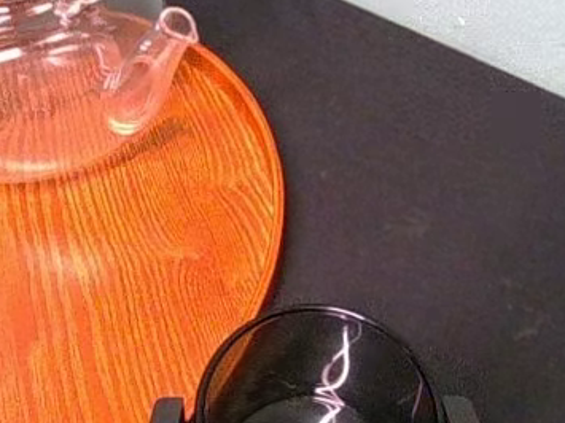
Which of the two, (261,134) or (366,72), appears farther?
(366,72)

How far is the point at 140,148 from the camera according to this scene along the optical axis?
1.024 feet

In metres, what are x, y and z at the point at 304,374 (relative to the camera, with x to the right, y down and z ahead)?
(0.007, 0.053, 0.202)

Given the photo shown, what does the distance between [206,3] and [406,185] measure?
20.0 cm

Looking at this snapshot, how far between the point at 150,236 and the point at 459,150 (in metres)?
0.157

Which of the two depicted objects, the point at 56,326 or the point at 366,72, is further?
the point at 366,72

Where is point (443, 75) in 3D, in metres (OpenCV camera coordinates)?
(0.092, -0.077, 0.358)

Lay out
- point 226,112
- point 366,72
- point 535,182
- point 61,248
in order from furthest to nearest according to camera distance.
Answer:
point 366,72
point 226,112
point 535,182
point 61,248

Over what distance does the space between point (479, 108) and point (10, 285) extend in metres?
0.248

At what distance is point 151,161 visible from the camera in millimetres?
306

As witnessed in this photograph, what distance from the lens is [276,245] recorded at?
0.819ft

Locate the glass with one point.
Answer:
(319, 395)

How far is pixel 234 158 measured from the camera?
0.307 metres

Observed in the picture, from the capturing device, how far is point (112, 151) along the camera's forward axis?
29.2cm

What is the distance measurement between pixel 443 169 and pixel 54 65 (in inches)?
7.16

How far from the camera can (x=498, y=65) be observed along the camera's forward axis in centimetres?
36.9

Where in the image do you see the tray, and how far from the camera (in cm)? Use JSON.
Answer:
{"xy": [97, 237], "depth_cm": 27.4}

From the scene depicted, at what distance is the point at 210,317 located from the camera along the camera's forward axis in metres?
0.245

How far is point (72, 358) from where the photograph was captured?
234 millimetres
